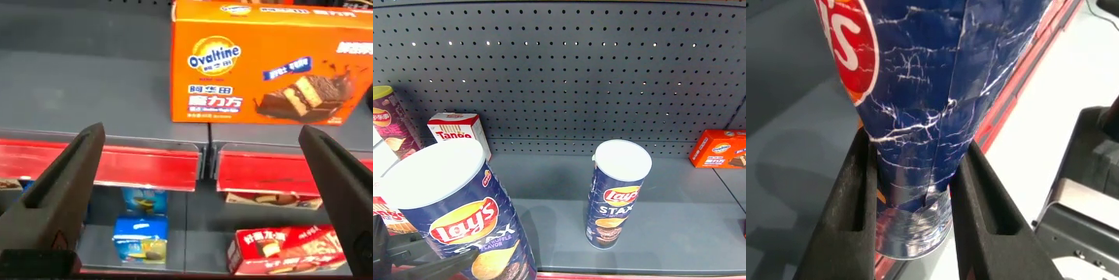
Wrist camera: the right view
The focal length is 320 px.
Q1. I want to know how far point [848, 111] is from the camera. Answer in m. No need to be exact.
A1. 0.34 m

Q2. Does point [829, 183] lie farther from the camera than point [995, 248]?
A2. yes

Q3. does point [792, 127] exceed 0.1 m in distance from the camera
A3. yes

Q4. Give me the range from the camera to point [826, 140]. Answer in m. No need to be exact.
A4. 0.30 m

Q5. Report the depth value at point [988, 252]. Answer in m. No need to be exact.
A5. 0.08 m

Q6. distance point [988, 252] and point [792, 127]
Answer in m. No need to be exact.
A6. 0.28 m

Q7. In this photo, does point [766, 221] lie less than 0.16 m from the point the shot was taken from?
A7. no

